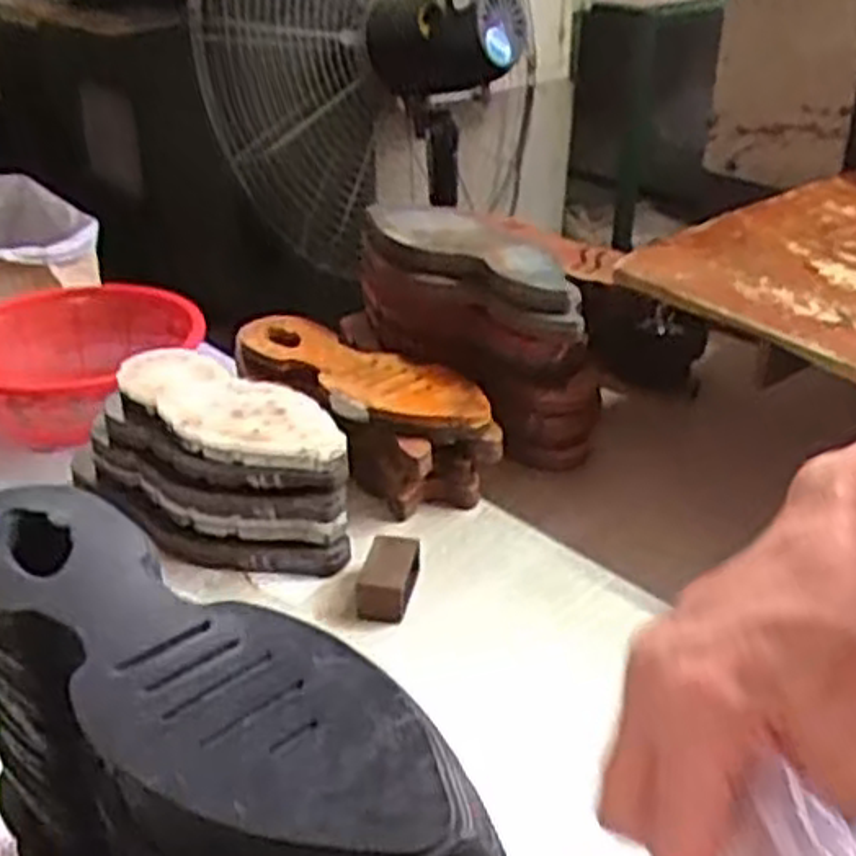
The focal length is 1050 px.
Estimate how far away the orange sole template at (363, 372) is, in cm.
96.5
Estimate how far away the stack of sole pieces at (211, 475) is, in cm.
89.0
